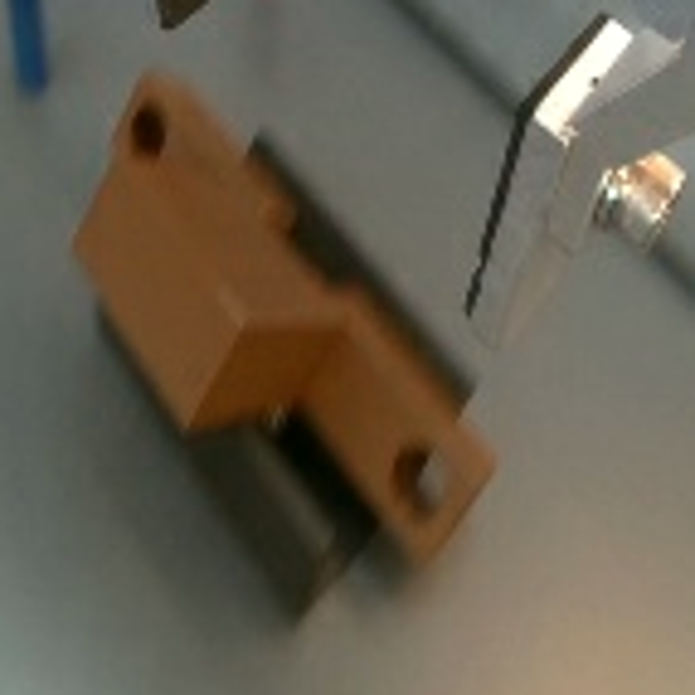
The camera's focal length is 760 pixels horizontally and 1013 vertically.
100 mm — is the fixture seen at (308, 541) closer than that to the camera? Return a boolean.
False
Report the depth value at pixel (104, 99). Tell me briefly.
Somewhere near 356 mm.
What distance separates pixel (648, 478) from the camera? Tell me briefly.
328 mm or so.
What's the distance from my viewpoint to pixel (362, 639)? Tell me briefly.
Pixel (362, 639) sits about 272 mm away.
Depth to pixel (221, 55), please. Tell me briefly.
About 386 mm from the camera.
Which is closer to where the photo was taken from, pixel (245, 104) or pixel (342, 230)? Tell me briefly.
Looks like pixel (342, 230).
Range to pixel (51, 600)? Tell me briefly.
Pixel (51, 600) sits about 253 mm away.
